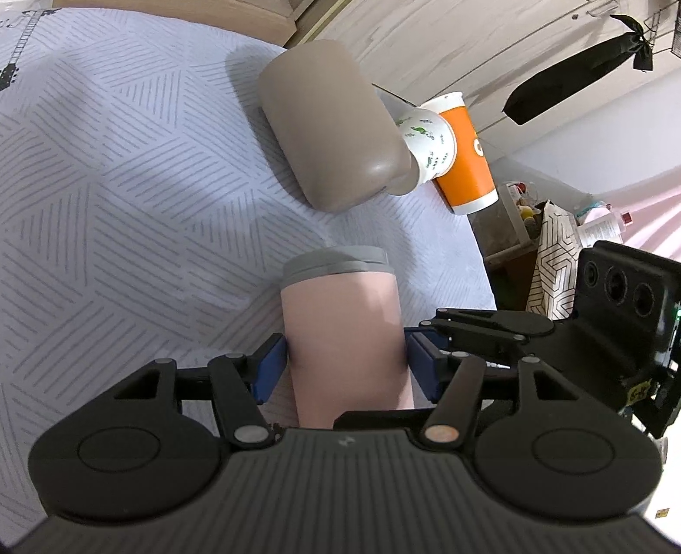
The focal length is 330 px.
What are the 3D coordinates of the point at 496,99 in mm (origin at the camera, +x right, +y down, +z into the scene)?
(456, -513, 766)

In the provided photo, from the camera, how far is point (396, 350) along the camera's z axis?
0.475ft

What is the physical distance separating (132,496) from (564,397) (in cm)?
10.1

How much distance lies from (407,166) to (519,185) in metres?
1.04

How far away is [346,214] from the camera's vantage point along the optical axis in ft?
0.80

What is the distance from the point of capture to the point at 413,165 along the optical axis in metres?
0.25

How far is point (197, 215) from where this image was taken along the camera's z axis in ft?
0.54

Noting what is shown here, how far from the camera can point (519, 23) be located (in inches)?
17.71

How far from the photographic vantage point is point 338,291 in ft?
0.46

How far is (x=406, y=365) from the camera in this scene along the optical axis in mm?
151

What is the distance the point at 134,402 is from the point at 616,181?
1.49 metres

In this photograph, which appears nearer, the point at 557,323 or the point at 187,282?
the point at 187,282

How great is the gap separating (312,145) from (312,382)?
0.426 ft

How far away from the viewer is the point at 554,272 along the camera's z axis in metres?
0.61

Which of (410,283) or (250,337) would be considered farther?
(410,283)

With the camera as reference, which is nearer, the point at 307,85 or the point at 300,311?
the point at 300,311

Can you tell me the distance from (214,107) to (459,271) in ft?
0.95

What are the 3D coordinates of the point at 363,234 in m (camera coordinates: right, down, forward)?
(0.018, -0.033, 0.250)

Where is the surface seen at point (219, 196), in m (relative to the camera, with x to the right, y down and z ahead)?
(-0.071, -0.046, 0.176)

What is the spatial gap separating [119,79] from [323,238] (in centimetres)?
18.1

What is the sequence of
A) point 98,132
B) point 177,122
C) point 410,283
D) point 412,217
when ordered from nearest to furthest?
1. point 98,132
2. point 177,122
3. point 410,283
4. point 412,217

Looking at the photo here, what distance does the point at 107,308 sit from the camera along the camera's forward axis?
120mm

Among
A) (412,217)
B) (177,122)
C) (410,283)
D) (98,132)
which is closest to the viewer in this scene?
(98,132)
